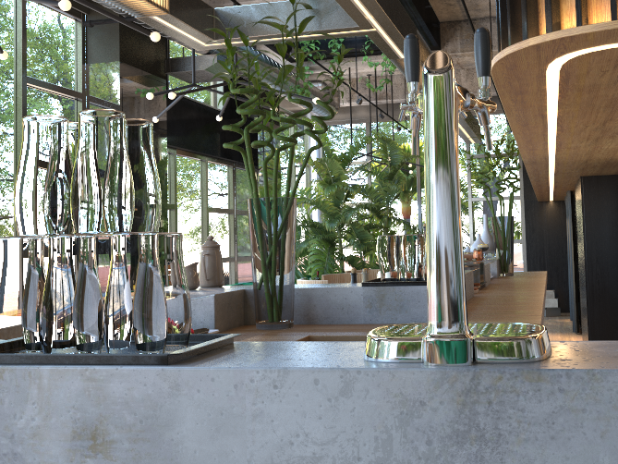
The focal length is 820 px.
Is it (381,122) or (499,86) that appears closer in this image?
(499,86)

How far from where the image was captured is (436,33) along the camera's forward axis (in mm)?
10926

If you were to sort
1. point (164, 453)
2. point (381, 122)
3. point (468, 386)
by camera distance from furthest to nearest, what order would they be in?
point (381, 122), point (164, 453), point (468, 386)

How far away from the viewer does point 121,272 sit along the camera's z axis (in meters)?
1.36

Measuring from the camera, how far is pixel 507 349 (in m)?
1.19

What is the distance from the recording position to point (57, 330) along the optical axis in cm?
138

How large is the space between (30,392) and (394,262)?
220 cm

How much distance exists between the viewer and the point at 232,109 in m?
11.9

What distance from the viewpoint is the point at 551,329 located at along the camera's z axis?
1216cm

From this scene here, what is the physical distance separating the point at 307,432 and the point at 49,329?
0.48m

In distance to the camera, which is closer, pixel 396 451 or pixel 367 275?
pixel 396 451

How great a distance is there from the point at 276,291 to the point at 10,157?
4.86 meters

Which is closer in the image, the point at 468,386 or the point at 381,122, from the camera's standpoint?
the point at 468,386

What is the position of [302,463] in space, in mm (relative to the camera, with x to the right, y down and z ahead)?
(-8, 338, 1224)

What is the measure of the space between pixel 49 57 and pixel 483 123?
23.9 ft

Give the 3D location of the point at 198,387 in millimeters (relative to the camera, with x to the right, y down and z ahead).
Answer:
(-167, 235, 1272)

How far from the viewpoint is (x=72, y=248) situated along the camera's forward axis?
1401 mm

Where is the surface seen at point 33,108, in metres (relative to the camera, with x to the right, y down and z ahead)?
(-2.53, -1.14, 7.64)

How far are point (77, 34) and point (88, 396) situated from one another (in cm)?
763

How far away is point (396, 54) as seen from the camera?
159 inches

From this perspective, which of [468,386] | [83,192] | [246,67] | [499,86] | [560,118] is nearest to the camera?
[468,386]

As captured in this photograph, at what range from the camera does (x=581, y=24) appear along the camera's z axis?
2.59 metres

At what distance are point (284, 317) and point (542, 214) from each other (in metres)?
12.4
